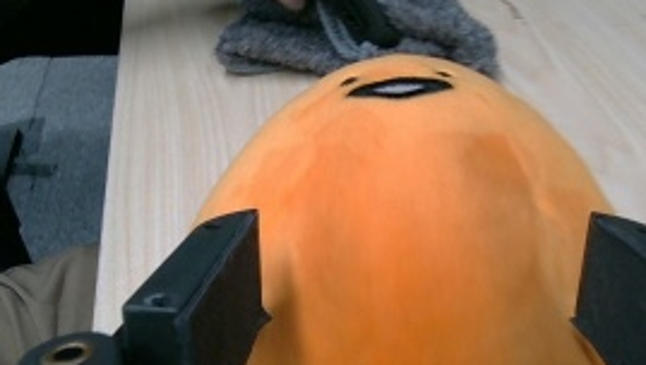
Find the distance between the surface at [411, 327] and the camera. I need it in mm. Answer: About 93 mm.
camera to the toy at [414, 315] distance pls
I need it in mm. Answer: About 93 mm.
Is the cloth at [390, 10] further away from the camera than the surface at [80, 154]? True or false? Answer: False.
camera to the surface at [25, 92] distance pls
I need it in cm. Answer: About 152.7 cm.
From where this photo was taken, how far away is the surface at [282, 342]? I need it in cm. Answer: About 9.7 cm.
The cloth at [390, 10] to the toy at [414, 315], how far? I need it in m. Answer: About 0.241 m.
